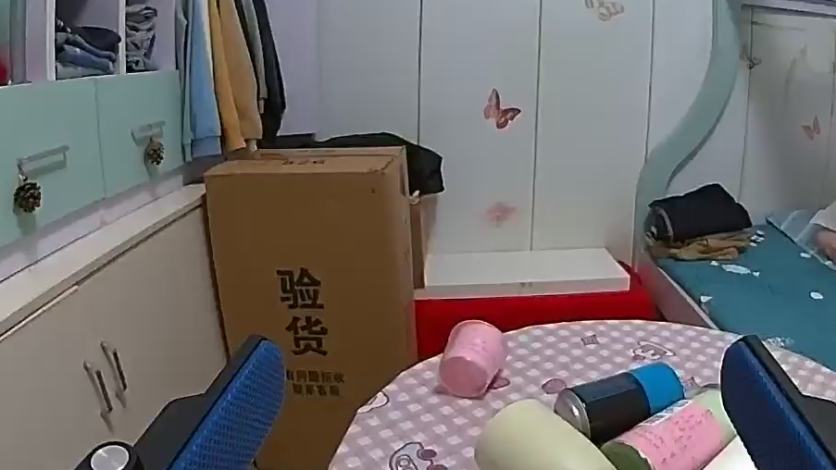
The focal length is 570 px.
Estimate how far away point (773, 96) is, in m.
1.950
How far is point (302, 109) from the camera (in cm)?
175.2
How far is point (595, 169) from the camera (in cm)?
196.2
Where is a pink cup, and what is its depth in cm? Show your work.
Pixel: (473, 356)
Endpoints: (445, 349), (500, 369)
Span in pixels = √((500 − 445)² + (369 − 349)²) = 59 px
True span ≈ 6.2 cm
Depth = focal length × true span / span in pixels = 570 × 6.2 / 59 = 59.9 cm
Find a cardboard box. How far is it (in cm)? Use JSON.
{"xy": [308, 231], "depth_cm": 117.5}
